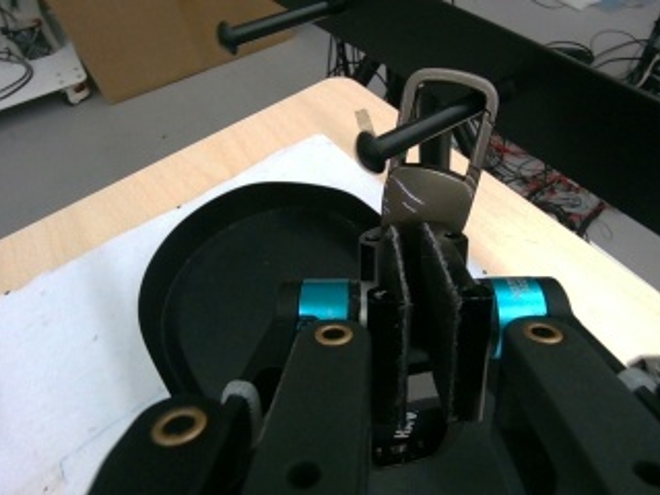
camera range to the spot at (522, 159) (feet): 4.0
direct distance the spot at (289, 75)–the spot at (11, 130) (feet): 3.1
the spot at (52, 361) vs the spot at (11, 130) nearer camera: spot at (52, 361)
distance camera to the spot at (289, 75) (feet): 5.3
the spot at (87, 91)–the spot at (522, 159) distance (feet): 4.9
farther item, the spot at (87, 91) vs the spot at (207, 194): spot at (87, 91)
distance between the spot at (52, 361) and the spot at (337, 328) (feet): 0.9
